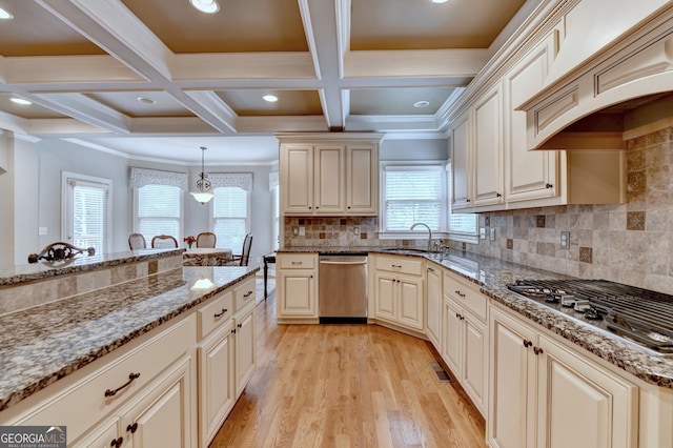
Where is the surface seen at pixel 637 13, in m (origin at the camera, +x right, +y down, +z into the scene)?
(0.89, -0.63, 0.90)

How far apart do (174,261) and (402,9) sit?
237cm

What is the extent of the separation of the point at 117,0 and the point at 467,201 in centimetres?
295

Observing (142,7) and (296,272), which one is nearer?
(142,7)

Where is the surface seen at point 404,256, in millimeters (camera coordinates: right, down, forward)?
(737, 349, 3311)

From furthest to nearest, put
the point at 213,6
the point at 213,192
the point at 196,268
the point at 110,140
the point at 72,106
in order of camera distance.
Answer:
the point at 213,192, the point at 110,140, the point at 72,106, the point at 196,268, the point at 213,6

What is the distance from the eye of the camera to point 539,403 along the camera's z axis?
1178mm

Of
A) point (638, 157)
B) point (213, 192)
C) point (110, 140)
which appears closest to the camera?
point (638, 157)

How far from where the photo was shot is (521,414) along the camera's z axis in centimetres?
130

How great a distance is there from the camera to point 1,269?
4.51ft

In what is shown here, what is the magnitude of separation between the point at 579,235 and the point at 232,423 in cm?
240

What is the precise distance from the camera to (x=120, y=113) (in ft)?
13.0

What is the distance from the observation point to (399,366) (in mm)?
2629

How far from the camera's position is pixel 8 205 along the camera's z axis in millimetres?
4215

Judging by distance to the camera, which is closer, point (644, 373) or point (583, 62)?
point (644, 373)

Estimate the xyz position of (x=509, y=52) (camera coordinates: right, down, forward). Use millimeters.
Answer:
(1090, -1083, 1919)

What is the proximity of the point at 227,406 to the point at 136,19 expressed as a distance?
2623mm

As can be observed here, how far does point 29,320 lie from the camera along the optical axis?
1115 mm

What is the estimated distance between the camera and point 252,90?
3020mm

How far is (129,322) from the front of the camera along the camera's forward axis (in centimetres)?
109

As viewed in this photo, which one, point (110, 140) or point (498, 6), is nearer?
point (498, 6)

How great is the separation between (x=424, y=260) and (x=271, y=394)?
1856 millimetres

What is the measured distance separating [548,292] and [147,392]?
1.68 m
